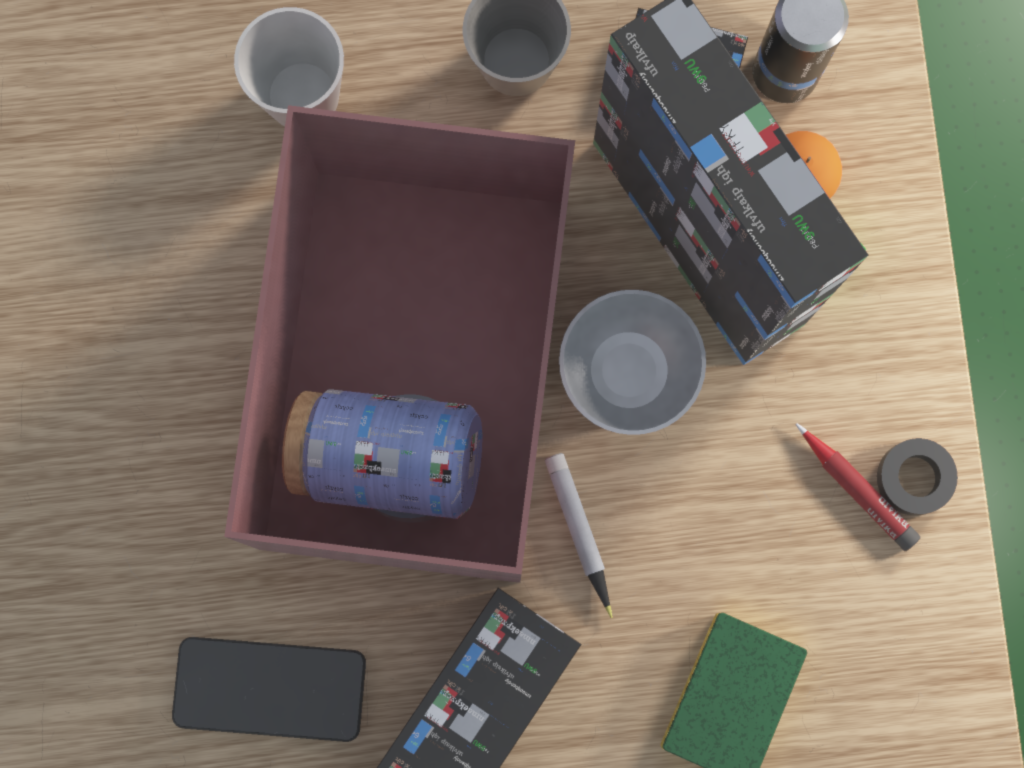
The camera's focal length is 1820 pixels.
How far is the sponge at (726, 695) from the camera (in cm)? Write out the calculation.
Physical size: about 7.3 cm
Endpoints: (688, 679), (780, 718)
Apparent size = sqrt((780 - 688)^2 + (718 - 679)^2) = 100 px
Distance from the camera = focal length * physical size / apparent size = 1820 * 7.3 / 100 = 132.9 cm
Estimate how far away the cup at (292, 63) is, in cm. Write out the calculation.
Physical size: about 8.0 cm
Endpoints: (238, 79), (342, 49)
Apparent size = sqrt((342 - 238)^2 + (79 - 49)^2) = 108 px
Distance from the camera = focal length * physical size / apparent size = 1820 * 8.0 / 108 = 134.8 cm
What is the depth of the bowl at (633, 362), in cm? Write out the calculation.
Physical size: about 10.9 cm
Endpoints: (560, 362), (705, 362)
Apparent size = 705 - 560 = 145 px
Distance from the camera = focal length * physical size / apparent size = 1820 * 10.9 / 145 = 136.8 cm
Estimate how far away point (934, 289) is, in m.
1.414
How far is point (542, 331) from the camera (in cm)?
140.7
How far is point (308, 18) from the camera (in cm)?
135.8
